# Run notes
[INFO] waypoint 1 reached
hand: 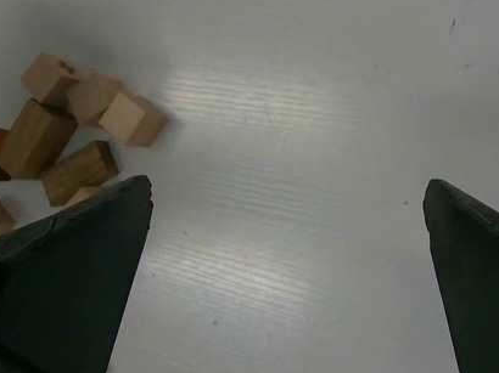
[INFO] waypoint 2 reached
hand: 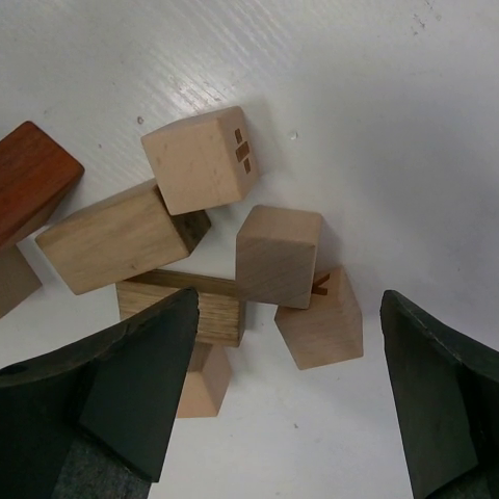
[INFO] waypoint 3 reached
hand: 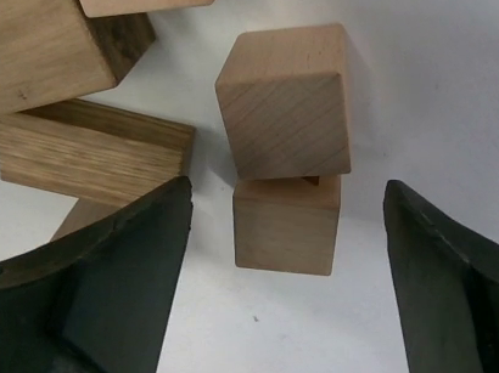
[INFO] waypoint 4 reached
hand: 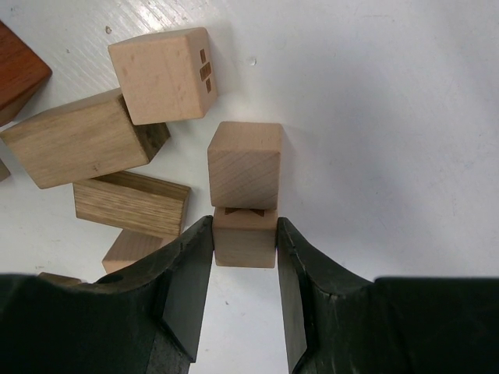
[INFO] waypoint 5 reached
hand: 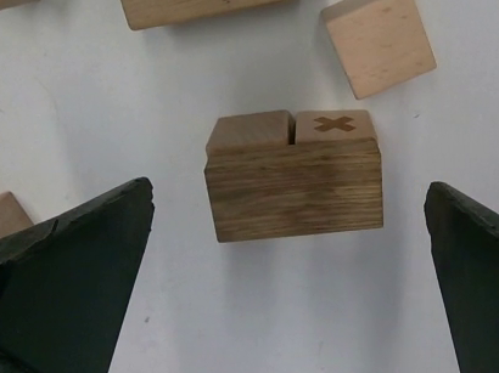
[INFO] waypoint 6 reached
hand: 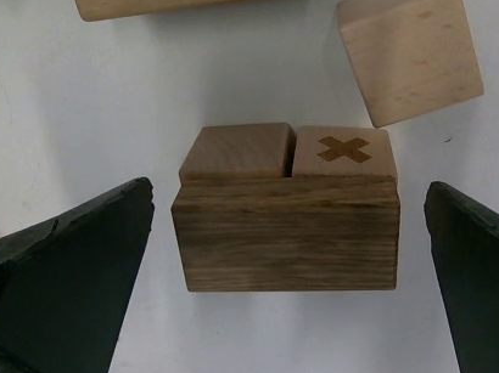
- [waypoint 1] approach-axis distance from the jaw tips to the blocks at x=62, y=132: 16.1 cm
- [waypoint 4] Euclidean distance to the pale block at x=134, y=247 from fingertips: 6.9 cm
